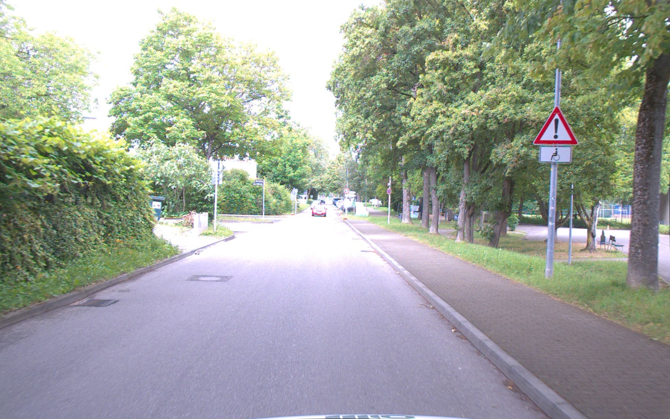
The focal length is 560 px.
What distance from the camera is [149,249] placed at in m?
13.4

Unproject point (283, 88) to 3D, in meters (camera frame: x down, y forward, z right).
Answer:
(-7.97, 40.17, -4.08)

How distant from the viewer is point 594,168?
685 inches

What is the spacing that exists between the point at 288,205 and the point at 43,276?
5727cm

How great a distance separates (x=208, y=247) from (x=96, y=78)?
23476mm

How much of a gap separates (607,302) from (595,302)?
0.33m

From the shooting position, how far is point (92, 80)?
3761 centimetres

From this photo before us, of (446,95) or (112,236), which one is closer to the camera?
(112,236)

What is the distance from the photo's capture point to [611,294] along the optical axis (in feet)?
27.7

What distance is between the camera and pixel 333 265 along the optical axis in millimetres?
14238

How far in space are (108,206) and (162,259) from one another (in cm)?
177

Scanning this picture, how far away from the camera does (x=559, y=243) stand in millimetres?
34611

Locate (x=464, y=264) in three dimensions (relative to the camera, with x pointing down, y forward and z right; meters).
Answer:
(1.36, 13.82, 3.04)

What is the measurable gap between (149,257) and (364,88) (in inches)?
577

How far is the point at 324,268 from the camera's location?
13658 mm

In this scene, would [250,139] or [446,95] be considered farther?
[250,139]

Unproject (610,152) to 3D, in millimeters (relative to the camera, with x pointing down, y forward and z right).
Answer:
(-2918, 32252, 15473)

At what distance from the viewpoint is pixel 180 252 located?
49.0 feet

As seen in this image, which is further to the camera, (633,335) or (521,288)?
(521,288)

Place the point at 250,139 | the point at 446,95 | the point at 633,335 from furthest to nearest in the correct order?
the point at 250,139
the point at 446,95
the point at 633,335

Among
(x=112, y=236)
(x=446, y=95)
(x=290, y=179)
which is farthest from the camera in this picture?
(x=290, y=179)

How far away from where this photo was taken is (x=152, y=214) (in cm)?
1470

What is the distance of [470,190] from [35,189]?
47.7 feet
